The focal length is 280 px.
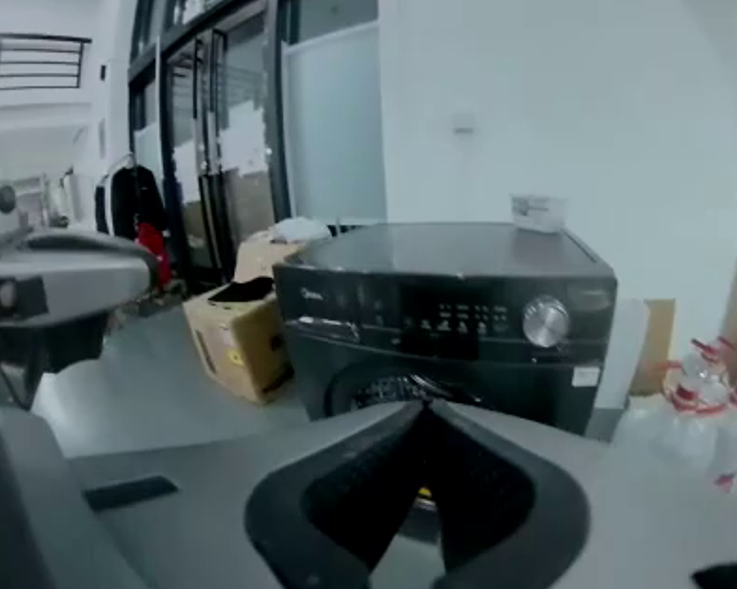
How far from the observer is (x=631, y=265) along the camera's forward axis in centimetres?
89.2

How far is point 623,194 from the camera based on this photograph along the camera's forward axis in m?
0.81

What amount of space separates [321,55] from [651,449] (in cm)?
249.8

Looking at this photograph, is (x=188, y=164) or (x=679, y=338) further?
(x=188, y=164)

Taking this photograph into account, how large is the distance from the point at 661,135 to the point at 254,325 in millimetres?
1985

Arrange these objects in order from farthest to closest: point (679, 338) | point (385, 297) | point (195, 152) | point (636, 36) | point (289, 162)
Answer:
point (195, 152)
point (289, 162)
point (679, 338)
point (636, 36)
point (385, 297)

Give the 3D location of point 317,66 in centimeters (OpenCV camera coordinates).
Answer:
(-41.3, -150.2, 158.1)

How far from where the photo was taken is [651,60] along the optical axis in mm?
533

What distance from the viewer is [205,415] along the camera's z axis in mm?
1358

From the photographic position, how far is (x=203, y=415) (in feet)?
4.46

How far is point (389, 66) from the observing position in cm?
107.1

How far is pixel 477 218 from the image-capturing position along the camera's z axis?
3.825 ft

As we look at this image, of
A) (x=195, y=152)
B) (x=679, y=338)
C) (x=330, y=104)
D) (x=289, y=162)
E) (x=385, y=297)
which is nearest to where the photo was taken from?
(x=385, y=297)

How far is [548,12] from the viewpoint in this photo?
664mm

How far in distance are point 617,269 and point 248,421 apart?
184.5 cm

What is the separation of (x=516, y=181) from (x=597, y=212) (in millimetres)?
381

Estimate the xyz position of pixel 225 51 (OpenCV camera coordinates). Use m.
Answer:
(-1.325, -1.971, 1.856)

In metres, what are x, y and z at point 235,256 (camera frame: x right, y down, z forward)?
(-1.227, -0.330, 2.555)

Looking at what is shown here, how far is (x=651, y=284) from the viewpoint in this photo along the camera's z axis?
0.86 m

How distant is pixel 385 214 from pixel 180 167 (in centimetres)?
225.1

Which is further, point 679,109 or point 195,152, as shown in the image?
point 195,152

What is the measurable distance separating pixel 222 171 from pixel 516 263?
260.7 centimetres

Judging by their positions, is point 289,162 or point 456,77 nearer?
point 456,77
